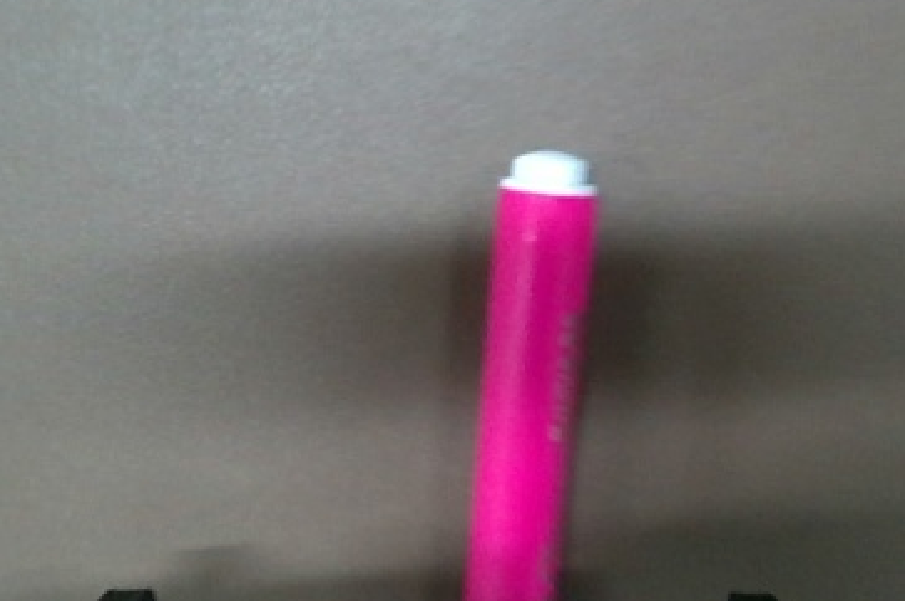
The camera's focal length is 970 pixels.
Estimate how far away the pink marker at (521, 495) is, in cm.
15.3
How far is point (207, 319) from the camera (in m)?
0.161
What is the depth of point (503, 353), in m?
0.152
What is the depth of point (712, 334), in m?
0.163
